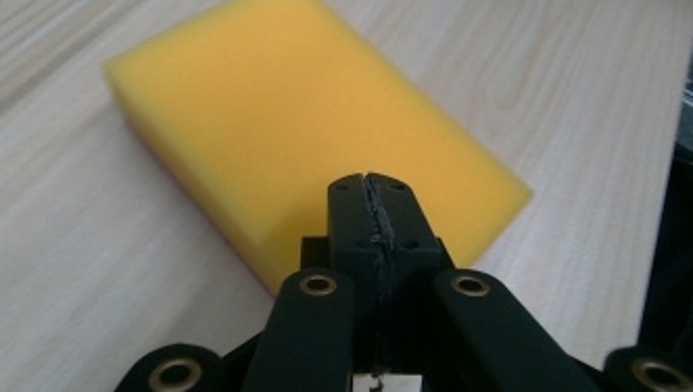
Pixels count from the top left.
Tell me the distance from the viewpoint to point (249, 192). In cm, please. 10.6 cm.
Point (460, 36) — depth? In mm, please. 197 mm.
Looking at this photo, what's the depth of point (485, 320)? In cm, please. 6.4 cm.
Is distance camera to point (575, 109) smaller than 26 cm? Yes.
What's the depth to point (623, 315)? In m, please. 0.159 m.
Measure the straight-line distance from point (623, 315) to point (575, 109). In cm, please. 8.4 cm.
